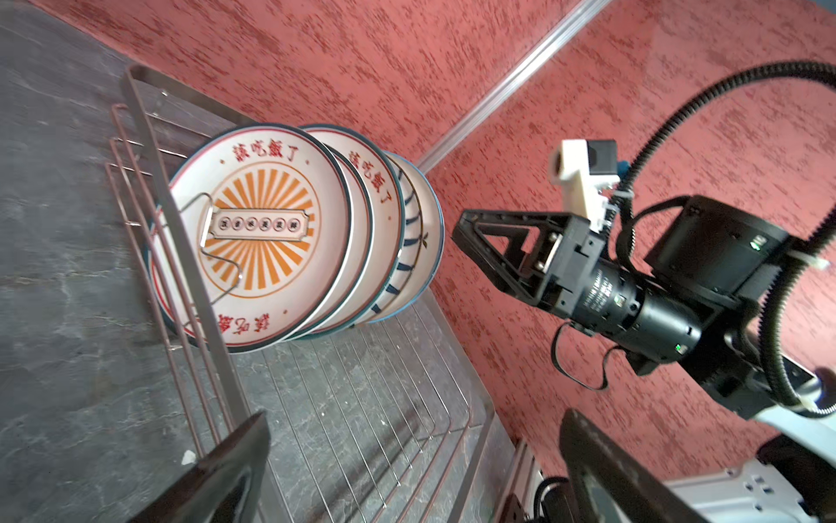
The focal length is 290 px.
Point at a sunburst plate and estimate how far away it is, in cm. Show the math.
Position in the image: (257, 236)
Edge pixels: (237, 128), (305, 319)
Span in pixels = sqrt((305 - 237)**2 + (319 - 128)**2) = 203 px
Real span ~ 17.1 cm
Distance = focal length * real span / span in pixels = 290 * 17.1 / 203 = 24.4 cm
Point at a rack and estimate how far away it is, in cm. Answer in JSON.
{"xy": [362, 408], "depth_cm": 35.8}
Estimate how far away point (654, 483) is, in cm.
6.5
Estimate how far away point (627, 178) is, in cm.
24.0
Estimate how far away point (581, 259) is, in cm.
20.8
